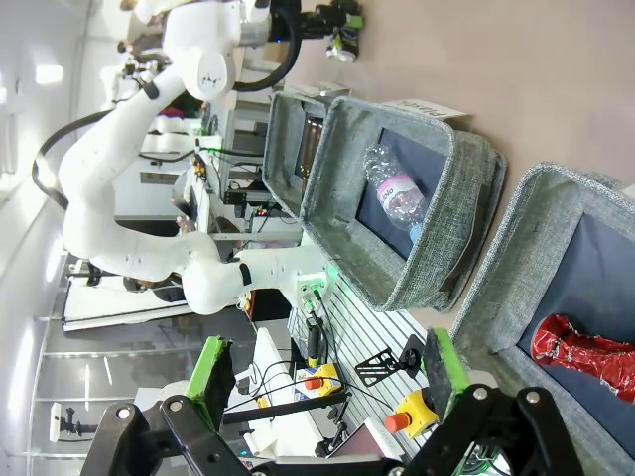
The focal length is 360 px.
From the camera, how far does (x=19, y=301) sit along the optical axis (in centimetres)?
239.7

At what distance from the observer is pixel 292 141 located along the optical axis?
837 millimetres

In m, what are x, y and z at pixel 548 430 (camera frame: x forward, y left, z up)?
(0.084, -0.070, -0.057)

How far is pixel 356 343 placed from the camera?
0.890 metres

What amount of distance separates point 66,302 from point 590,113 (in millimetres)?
3830

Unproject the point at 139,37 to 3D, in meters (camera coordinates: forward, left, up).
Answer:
(3.667, 2.275, 2.648)

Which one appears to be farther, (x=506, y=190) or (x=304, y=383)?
(x=304, y=383)

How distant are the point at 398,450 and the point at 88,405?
295.5 centimetres

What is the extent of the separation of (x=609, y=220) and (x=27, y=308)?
381.5cm

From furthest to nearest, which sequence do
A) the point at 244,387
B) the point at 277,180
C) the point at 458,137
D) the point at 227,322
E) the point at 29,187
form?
1. the point at 227,322
2. the point at 29,187
3. the point at 244,387
4. the point at 277,180
5. the point at 458,137

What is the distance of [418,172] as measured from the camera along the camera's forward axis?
1.609ft

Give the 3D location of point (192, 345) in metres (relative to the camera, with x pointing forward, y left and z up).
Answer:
(3.404, 1.263, -1.018)

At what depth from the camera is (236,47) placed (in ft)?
1.711

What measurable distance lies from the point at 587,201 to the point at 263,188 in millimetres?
2285

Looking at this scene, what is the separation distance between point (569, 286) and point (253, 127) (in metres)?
2.619

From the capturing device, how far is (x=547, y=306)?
1.029 ft

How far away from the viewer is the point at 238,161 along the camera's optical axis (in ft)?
7.014

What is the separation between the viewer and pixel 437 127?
1.134 feet

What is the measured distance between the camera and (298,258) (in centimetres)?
98.1

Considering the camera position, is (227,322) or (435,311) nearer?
(435,311)

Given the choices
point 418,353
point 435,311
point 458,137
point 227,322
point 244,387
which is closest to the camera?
point 458,137

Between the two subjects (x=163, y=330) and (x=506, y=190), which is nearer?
(x=506, y=190)

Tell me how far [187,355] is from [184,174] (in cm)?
174.4
